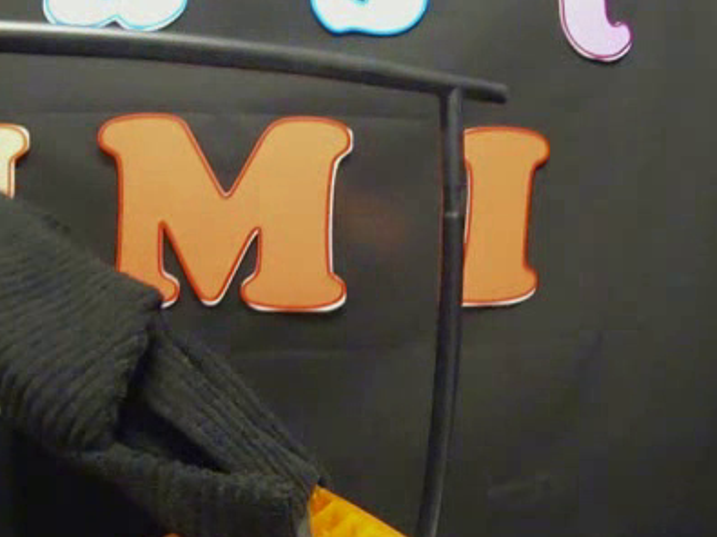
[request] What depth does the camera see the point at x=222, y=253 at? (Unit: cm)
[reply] approx. 86.1 cm
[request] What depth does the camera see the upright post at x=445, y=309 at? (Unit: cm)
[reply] approx. 46.3 cm
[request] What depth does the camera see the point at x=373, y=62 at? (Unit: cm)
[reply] approx. 36.8 cm
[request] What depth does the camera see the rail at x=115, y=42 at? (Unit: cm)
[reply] approx. 26.4 cm
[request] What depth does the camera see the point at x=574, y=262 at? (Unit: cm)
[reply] approx. 95.6 cm
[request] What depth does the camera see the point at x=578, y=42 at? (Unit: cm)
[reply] approx. 92.2 cm
